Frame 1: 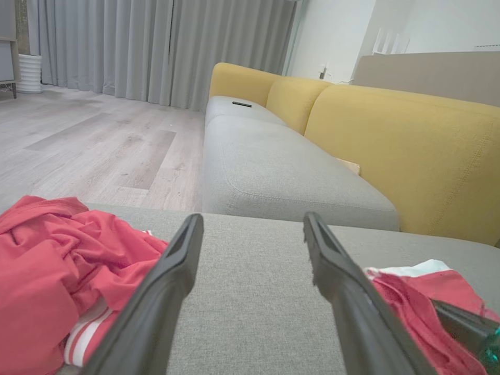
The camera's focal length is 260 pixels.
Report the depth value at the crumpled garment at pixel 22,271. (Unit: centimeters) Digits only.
16.4
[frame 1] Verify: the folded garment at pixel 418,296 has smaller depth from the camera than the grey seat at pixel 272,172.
Yes.
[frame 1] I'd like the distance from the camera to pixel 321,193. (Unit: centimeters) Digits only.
70.6
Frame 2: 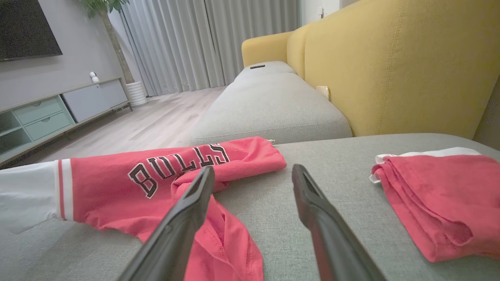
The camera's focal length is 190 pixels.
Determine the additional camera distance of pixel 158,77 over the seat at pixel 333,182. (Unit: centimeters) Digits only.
336.7
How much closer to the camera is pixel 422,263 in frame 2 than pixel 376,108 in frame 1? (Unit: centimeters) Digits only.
86.6
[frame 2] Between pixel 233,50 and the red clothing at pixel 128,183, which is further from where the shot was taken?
pixel 233,50
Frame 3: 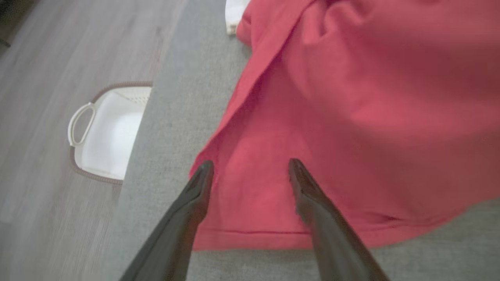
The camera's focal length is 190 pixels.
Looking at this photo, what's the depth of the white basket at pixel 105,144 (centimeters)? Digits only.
49.3
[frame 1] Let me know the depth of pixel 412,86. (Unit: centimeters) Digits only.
127.6
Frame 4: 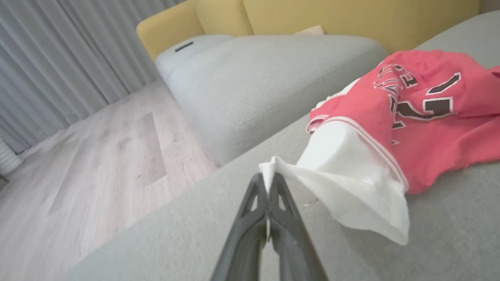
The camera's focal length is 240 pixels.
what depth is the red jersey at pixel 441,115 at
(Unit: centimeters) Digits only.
24.7
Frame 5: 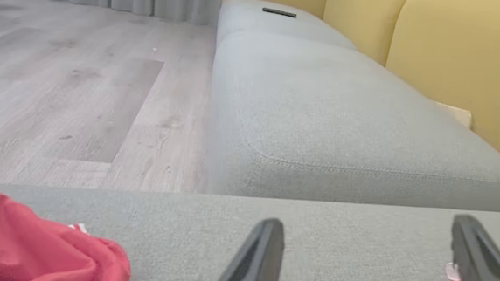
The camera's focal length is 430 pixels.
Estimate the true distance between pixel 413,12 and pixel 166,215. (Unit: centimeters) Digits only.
136.8
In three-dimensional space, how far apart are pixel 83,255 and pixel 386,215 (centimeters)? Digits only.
28.9
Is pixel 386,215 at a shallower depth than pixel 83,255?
No.
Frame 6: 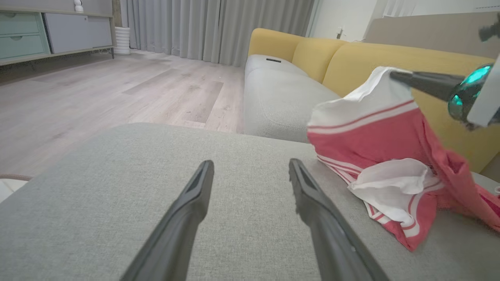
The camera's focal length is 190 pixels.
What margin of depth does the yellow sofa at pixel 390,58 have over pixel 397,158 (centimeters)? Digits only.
61.2
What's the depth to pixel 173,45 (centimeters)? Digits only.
329.3
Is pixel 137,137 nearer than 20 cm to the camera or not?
No.
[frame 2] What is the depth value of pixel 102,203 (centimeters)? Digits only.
25.7
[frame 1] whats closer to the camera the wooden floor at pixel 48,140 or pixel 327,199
pixel 327,199
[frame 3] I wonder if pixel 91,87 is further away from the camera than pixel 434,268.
Yes.
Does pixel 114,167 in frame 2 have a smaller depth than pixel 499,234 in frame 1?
Yes.
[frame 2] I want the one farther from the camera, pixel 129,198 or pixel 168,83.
pixel 168,83
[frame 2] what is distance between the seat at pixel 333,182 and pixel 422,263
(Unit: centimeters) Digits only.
13.1
